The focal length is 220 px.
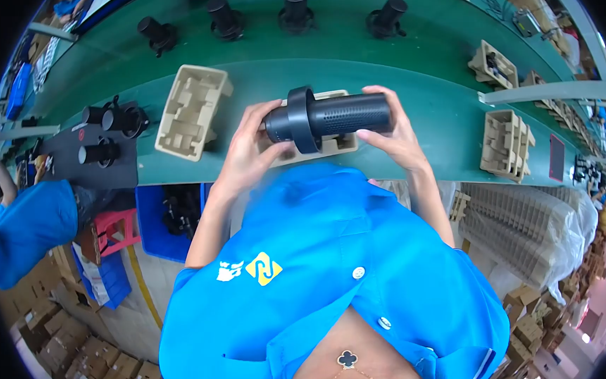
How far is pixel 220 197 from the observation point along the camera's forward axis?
0.29 meters

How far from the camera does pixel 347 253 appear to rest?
0.17 metres

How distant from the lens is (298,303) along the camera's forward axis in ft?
0.48

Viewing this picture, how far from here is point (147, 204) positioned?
1074 millimetres

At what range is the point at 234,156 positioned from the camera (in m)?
0.28

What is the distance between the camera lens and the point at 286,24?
0.48 metres

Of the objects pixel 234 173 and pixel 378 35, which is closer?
pixel 234 173

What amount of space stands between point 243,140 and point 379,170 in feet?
1.41

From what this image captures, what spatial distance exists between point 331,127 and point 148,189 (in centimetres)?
126.0

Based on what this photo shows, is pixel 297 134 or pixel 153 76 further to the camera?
pixel 153 76

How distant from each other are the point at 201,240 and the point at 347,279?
0.797 ft

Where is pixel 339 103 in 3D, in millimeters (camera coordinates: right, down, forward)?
(49, -117, 277)

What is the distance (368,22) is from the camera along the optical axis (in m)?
0.47

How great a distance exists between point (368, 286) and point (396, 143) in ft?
0.67

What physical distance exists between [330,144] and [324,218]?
0.992 feet

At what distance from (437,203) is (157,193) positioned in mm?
1426

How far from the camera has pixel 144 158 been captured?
1.900 ft

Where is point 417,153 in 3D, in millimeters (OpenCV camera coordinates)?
(169, -54, 287)

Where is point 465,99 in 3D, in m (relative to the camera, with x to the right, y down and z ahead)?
(0.570, -0.327, 0.554)

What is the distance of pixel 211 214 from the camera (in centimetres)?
29.5

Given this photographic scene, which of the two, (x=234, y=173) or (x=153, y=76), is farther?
(x=153, y=76)
